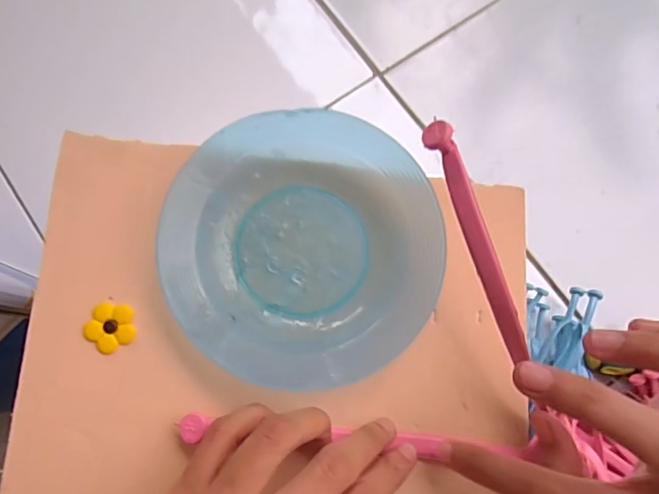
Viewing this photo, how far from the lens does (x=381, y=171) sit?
9.37 inches

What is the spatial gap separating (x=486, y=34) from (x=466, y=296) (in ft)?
1.415

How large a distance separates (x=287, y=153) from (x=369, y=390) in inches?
4.88

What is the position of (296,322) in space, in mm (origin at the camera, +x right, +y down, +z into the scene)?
(-16, 37, 232)

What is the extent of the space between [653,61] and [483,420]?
1.711ft

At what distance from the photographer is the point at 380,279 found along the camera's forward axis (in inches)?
9.35

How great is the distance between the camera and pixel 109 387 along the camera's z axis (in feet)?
0.736

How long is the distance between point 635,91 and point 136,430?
0.593 meters

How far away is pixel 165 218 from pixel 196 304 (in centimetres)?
4.3

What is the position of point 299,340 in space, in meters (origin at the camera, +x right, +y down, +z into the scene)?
(-0.014, 0.044, 0.225)

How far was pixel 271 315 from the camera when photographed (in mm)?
233

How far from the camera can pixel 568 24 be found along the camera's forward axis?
0.569 meters

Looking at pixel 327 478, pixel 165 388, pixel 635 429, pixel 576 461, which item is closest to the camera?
pixel 635 429

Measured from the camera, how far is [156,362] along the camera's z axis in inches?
8.97

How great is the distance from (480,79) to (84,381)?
496 mm

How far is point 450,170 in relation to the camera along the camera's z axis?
216 mm

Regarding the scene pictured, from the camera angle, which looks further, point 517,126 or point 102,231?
point 517,126

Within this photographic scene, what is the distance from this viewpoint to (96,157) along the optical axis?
24.3 centimetres

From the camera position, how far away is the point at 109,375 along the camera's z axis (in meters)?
0.225

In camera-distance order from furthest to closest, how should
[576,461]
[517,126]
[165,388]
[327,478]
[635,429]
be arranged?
1. [517,126]
2. [165,388]
3. [576,461]
4. [327,478]
5. [635,429]

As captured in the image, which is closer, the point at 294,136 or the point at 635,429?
the point at 635,429

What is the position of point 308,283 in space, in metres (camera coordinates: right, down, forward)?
(-0.011, 0.018, 0.240)

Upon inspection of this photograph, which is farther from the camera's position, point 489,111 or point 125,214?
point 489,111
